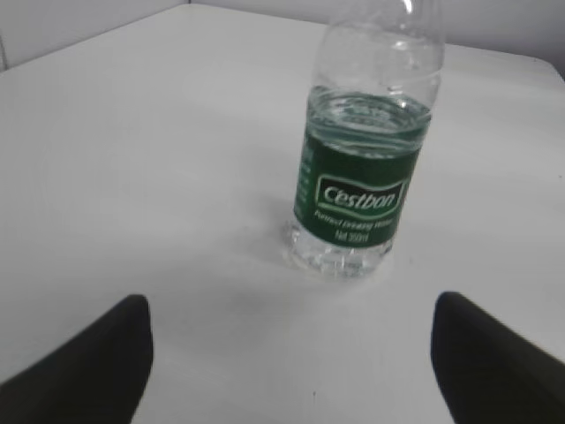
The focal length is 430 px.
- Sideways adjustment for the bottle at <354, 170>? In centimeters, please.
= 3.0 to the right
- 20 centimeters forward along the gripper axis — would that still leave it short of the bottle at <354, 170>? Reply YES or NO.
= NO
- The bottle at <354, 170> - up or down from the gripper's centerline in the wrist image?
= up
